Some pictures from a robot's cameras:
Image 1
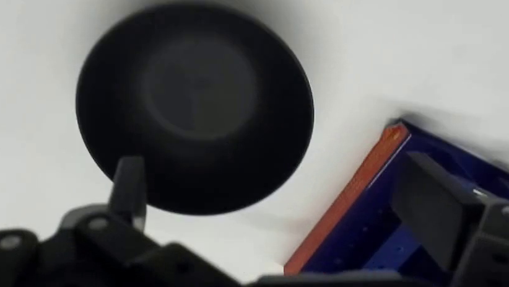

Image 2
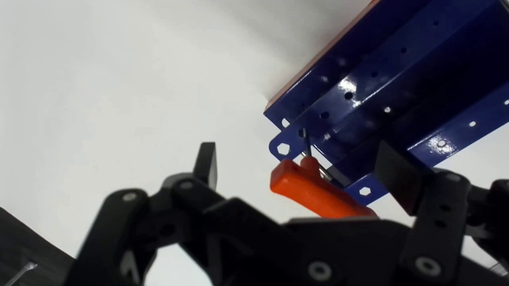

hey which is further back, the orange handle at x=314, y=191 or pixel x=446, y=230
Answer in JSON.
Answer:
{"estimate": "orange handle at x=314, y=191"}
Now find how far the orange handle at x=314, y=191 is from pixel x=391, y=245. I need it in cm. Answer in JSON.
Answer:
{"estimate_cm": 12.8}
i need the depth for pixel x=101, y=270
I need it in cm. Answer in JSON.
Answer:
{"estimate_cm": 7.3}
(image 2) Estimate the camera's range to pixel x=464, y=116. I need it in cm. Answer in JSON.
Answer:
{"estimate_cm": 19.9}
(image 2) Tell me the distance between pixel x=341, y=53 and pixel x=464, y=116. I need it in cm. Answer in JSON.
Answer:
{"estimate_cm": 9.6}
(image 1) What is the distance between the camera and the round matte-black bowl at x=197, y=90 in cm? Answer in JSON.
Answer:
{"estimate_cm": 38.8}
